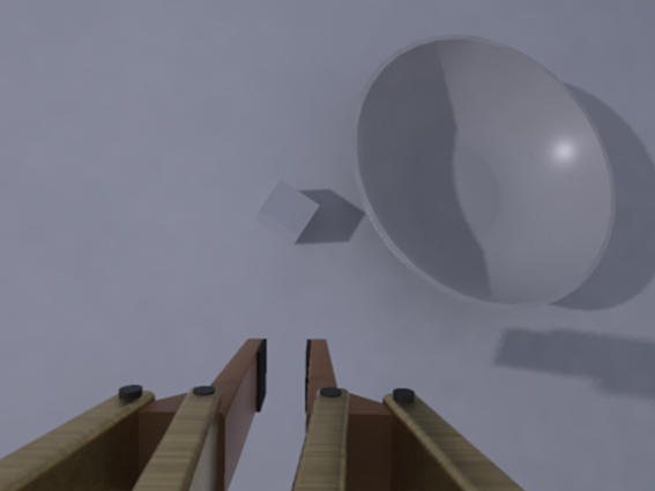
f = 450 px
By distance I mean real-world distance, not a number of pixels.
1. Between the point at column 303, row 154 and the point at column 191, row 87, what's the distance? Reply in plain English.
The distance from the point at column 303, row 154 to the point at column 191, row 87 is 7.3 centimetres.
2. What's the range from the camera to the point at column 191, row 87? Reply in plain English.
The scene depth at the point at column 191, row 87 is 25.3 centimetres.
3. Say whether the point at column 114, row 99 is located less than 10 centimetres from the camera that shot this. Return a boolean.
false
